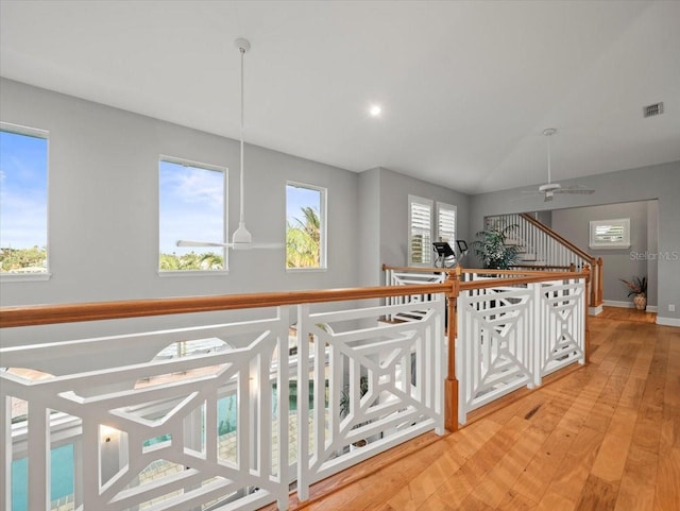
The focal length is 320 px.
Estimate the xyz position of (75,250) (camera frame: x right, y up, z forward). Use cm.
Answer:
(-275, 6, 335)

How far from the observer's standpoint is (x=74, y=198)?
11.0 ft

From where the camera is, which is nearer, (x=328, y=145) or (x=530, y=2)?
(x=530, y=2)

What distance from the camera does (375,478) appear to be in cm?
167

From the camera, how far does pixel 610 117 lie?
4.72 meters

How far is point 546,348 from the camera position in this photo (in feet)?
9.98

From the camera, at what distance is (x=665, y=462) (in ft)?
5.94

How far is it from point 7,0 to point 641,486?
5083 millimetres

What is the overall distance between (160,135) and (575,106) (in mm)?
5634

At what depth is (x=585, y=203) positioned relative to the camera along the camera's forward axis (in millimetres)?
6219

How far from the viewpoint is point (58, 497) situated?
2979mm

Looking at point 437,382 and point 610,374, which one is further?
point 610,374

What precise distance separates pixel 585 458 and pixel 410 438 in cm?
99

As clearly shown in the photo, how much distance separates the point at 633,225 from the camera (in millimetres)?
7625

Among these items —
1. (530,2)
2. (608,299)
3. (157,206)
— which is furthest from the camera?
(608,299)

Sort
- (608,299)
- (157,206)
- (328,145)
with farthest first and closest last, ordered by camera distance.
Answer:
(608,299) → (328,145) → (157,206)

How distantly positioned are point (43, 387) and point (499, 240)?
7.51 metres

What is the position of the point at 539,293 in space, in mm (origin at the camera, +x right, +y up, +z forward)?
(1798, -345, 2900)

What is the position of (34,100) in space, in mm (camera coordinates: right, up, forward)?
(-3015, 1531, 3172)

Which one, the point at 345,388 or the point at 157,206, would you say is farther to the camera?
the point at 345,388

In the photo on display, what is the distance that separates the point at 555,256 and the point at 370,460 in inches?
300

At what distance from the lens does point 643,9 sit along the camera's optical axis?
3309mm

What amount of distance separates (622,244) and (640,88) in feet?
16.5
